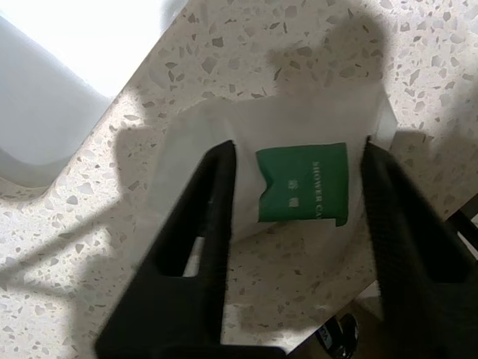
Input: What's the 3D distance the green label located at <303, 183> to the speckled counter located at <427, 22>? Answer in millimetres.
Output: roughly 66 mm
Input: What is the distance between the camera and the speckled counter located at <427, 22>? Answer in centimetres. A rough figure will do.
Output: roughly 13 cm
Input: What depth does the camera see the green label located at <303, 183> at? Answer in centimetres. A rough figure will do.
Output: roughly 13 cm
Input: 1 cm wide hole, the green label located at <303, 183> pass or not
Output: no
